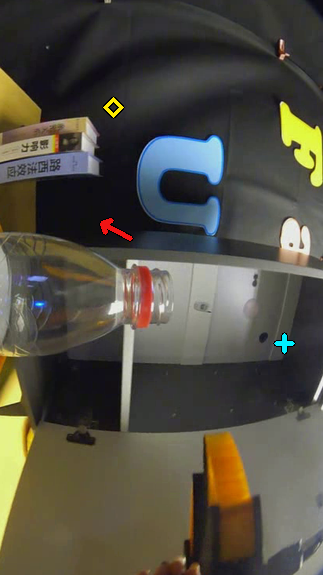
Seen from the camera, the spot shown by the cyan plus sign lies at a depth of 0.762 m.
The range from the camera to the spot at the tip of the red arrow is 0.706 m.
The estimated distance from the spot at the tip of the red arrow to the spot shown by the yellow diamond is 0.368 m.
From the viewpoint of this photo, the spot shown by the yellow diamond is 0.594 m away.
